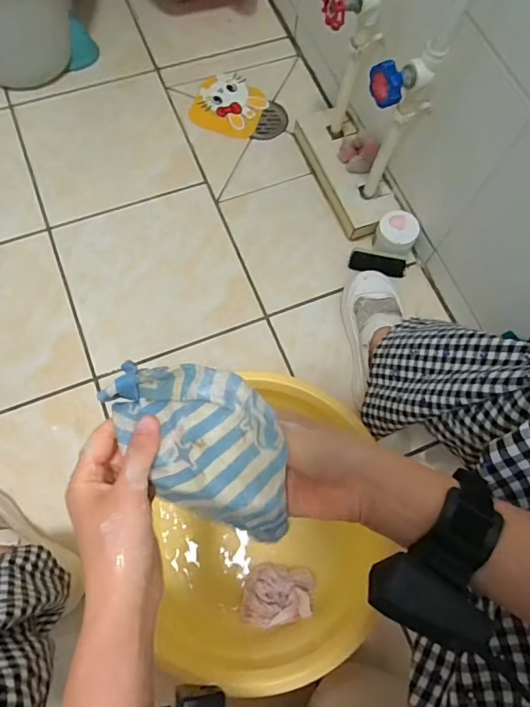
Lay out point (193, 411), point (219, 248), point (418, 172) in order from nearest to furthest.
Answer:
point (193, 411) → point (418, 172) → point (219, 248)

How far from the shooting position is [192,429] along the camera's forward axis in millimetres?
315

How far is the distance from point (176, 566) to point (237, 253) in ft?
1.764

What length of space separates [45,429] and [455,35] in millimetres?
815

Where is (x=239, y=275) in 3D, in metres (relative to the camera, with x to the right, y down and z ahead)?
(-0.046, -0.144, 0.865)

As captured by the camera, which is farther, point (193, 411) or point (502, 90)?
point (502, 90)

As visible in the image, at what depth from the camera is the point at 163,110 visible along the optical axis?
0.979m

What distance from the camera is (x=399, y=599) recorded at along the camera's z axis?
27.5 cm

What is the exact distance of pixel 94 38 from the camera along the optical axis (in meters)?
1.038

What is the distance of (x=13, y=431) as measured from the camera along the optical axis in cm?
76.0

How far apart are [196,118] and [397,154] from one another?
43.0 cm

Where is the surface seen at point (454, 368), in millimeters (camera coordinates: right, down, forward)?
(199, 16, 496)

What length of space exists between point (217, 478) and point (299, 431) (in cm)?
6.2

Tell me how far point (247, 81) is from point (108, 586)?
3.425ft

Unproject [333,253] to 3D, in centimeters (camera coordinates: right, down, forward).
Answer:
(12.7, -18.6, 87.8)

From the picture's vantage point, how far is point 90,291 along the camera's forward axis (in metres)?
0.836

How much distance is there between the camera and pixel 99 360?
80.2 centimetres

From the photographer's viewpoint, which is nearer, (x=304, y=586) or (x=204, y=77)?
(x=304, y=586)

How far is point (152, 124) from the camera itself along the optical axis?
96.6 cm

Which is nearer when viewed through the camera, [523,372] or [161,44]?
[523,372]

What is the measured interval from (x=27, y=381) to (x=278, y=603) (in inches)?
20.92

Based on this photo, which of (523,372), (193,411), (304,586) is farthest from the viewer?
(304,586)

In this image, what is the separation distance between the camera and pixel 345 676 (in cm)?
59.5
